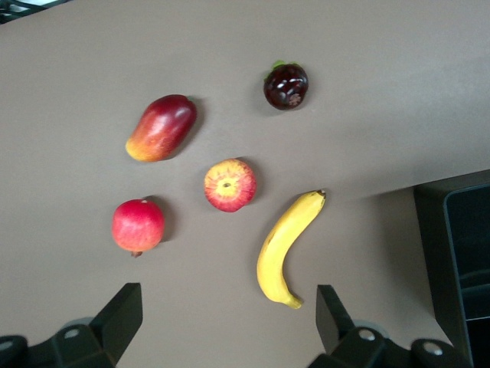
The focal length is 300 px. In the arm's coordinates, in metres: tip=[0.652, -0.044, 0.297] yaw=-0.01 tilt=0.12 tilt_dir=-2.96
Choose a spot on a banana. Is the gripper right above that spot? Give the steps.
Banana: at (295, 220)
Spot straight below the gripper: (264, 205)
Gap right in the picture ~ 0.045 m
Gap up in the picture ~ -0.016 m
Picture right, in the arm's axes = (cos(yaw), sin(yaw)) = (cos(-0.01), sin(-0.01)) = (1.000, -0.010)
Picture up, in the arm's axes = (-sin(yaw), cos(yaw)) = (0.010, 1.000)
Move = gap right * picture right + gap up * picture up = 0.045 * (1.000, -0.010) + (-0.016) * (0.010, 1.000) = (0.045, -0.016) m
Goal = tip + move = (0.652, -0.044) + (0.045, -0.016) = (0.697, -0.060) m
Length of the move = sqrt(0.045**2 + (-0.016)**2) = 0.048 m
Lined up (within 0.02 m)? 0.048 >= 0.02, so no
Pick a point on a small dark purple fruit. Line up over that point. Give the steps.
Small dark purple fruit: at (286, 83)
Spot straight below the gripper: (264, 205)
Gap right in the picture ~ 0.034 m
Gap up in the picture ~ 0.168 m
Picture right, in the arm's axes = (cos(yaw), sin(yaw)) = (cos(-0.01), sin(-0.01)) = (1.000, -0.010)
Picture up, in the arm's axes = (-sin(yaw), cos(yaw)) = (0.010, 1.000)
Move = gap right * picture right + gap up * picture up = 0.034 * (1.000, -0.010) + 0.168 * (0.010, 1.000) = (0.036, 0.168) m
Goal = tip + move = (0.652, -0.044) + (0.036, 0.168) = (0.688, 0.124) m
Length of the move = sqrt(0.036**2 + 0.168**2) = 0.172 m
Lined up to begin with (within 0.02 m)? 0.172 >= 0.02, so no
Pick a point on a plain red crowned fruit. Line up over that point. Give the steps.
Plain red crowned fruit: at (138, 220)
Spot straight below the gripper: (264, 205)
Gap right in the picture ~ -0.174 m
Gap up in the picture ~ -0.011 m
Picture right, in the arm's axes = (cos(yaw), sin(yaw)) = (cos(-0.01), sin(-0.01)) = (1.000, -0.010)
Picture up, in the arm's axes = (-sin(yaw), cos(yaw)) = (0.010, 1.000)
Move = gap right * picture right + gap up * picture up = -0.174 * (1.000, -0.010) + (-0.011) * (0.010, 1.000) = (-0.174, -0.009) m
Goal = tip + move = (0.652, -0.044) + (-0.174, -0.009) = (0.478, -0.053) m
Length of the move = sqrt((-0.174)**2 + (-0.009)**2) = 0.174 m
Lined up to begin with (within 0.02 m)? 0.174 >= 0.02, so no
